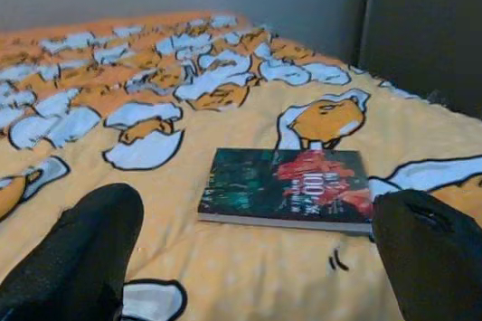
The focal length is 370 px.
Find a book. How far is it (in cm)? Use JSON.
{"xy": [313, 189], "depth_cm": 45.4}
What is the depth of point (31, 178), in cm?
50.2
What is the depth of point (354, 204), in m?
0.424
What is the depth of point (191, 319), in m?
0.352
